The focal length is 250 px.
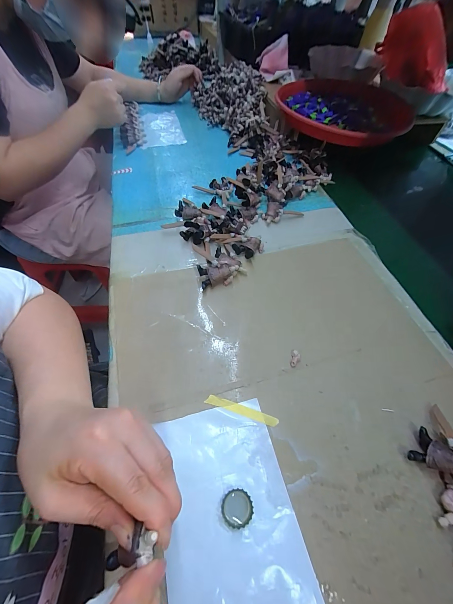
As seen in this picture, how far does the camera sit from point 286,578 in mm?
208

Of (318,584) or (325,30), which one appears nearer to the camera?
(318,584)

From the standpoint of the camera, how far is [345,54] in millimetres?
693

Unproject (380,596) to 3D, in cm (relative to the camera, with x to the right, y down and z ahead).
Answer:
(12.6, 24.2, 20.5)

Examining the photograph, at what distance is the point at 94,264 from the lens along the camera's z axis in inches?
28.93

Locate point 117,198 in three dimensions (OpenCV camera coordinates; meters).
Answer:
(-0.223, -0.211, 0.509)

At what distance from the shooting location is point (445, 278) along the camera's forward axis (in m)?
0.41

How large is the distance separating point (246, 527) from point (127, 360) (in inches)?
8.33

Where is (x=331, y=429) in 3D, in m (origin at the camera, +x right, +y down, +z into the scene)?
(0.115, 0.139, 0.273)

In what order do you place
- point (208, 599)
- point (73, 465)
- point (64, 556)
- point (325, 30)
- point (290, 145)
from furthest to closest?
point (325, 30) > point (290, 145) > point (64, 556) > point (208, 599) > point (73, 465)

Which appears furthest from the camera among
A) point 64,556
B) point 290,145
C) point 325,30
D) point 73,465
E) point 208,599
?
point 325,30

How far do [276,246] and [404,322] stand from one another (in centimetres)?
22.1

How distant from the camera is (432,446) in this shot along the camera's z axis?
0.815 ft

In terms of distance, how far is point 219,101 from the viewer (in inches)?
25.71

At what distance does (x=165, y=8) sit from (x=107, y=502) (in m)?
1.86

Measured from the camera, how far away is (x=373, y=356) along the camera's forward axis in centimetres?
31.8

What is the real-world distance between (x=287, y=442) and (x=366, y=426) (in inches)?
3.58

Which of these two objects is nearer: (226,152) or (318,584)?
(318,584)

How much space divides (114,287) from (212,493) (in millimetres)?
291

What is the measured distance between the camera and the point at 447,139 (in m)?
0.65

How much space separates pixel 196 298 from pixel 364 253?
0.964ft

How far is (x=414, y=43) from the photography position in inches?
21.52
